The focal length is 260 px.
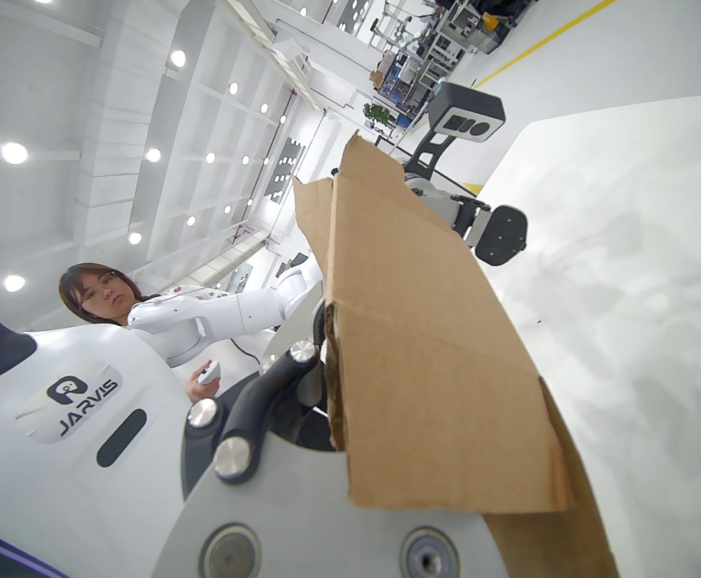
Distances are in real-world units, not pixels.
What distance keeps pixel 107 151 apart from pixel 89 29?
4.830 feet

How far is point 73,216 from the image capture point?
353.0 cm

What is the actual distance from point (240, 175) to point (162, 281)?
118.19 inches

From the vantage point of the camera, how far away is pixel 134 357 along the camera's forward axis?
333 mm

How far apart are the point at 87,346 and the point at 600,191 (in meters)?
0.69

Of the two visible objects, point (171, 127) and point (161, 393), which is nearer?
point (161, 393)

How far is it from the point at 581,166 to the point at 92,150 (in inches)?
196.49

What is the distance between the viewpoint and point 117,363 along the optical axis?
1.002 ft

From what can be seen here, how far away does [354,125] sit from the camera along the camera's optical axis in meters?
5.97

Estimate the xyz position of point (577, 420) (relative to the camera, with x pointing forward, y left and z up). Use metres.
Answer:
(0.230, -0.221, -0.140)

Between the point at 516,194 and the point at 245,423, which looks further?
the point at 516,194

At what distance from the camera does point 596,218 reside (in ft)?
0.99

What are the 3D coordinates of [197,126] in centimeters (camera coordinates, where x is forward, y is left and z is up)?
(439.7, 262.9, 260.5)

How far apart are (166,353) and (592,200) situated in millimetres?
709

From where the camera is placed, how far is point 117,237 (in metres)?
4.19

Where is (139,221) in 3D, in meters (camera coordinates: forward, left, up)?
(4.435, 3.706, 0.946)

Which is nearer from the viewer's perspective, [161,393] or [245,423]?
[245,423]

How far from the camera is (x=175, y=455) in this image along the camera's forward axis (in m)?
0.31

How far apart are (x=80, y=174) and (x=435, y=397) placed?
5.19 m

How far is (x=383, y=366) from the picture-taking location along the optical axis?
61 millimetres

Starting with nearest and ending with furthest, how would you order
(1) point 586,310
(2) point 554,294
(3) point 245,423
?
(3) point 245,423
(1) point 586,310
(2) point 554,294

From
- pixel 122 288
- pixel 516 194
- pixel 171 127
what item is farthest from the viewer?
pixel 171 127

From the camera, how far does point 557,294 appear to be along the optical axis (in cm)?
31.2
